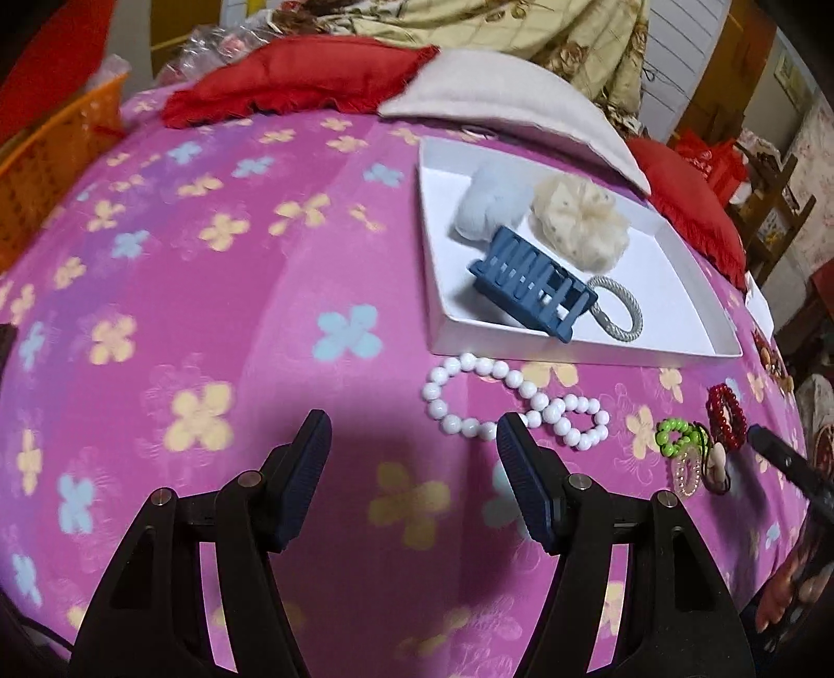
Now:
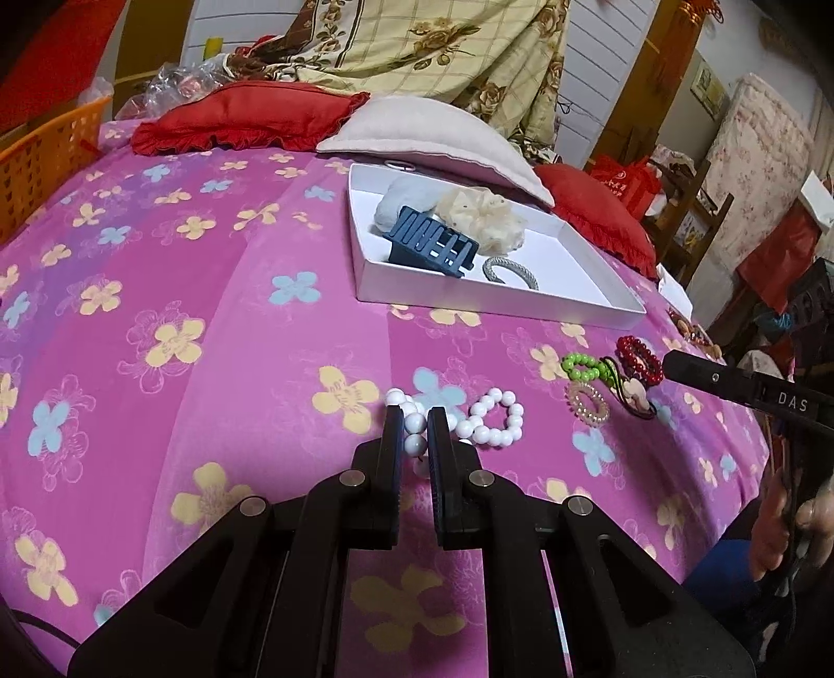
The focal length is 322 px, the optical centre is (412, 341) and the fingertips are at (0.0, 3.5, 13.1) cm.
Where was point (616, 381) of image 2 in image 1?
[703, 451]
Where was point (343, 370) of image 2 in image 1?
[408, 467]
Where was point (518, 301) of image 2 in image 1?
[623, 353]
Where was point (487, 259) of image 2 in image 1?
[590, 279]
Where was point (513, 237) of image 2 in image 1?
[619, 249]
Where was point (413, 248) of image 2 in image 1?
[511, 294]
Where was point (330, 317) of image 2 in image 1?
[393, 383]
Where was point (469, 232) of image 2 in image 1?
[570, 242]
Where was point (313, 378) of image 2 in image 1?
[368, 479]
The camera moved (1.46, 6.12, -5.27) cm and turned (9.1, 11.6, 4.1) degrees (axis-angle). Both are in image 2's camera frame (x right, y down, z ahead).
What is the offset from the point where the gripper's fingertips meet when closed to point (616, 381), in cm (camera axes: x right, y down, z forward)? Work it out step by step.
Match in image 1: (703, 451)
Lens distortion: too large to triangulate
Depth ≈ 23.8 cm
Right of the camera ≈ 17.7 cm
Down from the camera ≈ 3.5 cm
Offset = (right, down, depth) - fingertips = (17.7, 3.5, 23.8) - (0.0, 3.5, 13.1) = (17.7, 0.0, 10.7) cm
Between the fingers? no
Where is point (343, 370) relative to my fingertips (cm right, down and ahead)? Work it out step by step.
Match in image 1: (408, 467)
Lens distortion: small
Corrected for the turn = (408, 467) rotated by (-9.1, -11.6, -4.1) degrees = (351, 537)
Shift in y = 537 - 370 = 167 px
Pixels from centre = 537 - 341 = 196 px
Depth = (focal length * move down - pixels from centre * move ahead) / shift = (322 * 6.12 - 196 * (-5.27)) / 167 = (1970.64 - (-1032.92)) / 167 = 3003.56 / 167 = 18.0 cm
Right of the camera = (x - centre x) * depth / focal length = (343 - 412) * 18.0 / 322 = -3.9 cm
Down from the camera = (y - centre y) * depth / focal length = (370 - 341) * 18.0 / 322 = 1.6 cm
Offset = (right, down, depth) - fingertips = (-3.9, 1.6, 18.0) - (0.0, 3.5, 13.1) = (-3.9, -1.9, 4.9) cm
Between the fingers? no
